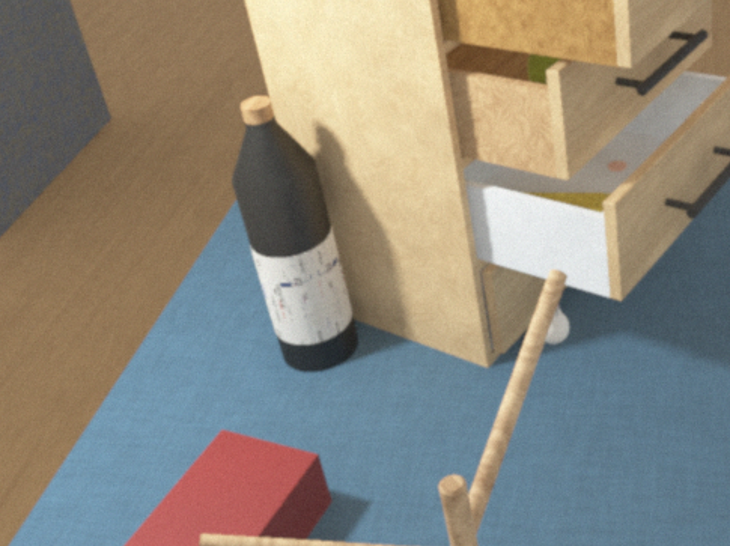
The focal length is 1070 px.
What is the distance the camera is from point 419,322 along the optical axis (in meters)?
1.182

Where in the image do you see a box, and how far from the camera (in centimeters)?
(169, 540), 94.5 centimeters

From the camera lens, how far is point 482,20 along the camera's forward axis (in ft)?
2.984

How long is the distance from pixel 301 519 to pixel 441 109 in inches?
15.54

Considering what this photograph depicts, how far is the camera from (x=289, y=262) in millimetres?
1111

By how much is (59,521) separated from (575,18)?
689mm

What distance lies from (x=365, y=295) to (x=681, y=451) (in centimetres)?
39.7

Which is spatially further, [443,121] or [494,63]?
[494,63]

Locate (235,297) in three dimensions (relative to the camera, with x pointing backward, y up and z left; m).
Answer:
(-1.345, -0.030, 0.160)

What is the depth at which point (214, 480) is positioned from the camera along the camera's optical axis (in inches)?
39.15

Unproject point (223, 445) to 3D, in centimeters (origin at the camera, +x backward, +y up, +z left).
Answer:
(-103.0, -16.3, 13.3)

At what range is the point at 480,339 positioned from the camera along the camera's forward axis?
1.127 meters

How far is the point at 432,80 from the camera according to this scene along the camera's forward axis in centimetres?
96.3

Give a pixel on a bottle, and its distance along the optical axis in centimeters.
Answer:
[292, 242], 109.9 centimeters

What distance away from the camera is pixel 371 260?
1.176 m

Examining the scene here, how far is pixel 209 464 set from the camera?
101.3cm

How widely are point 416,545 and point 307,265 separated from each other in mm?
310
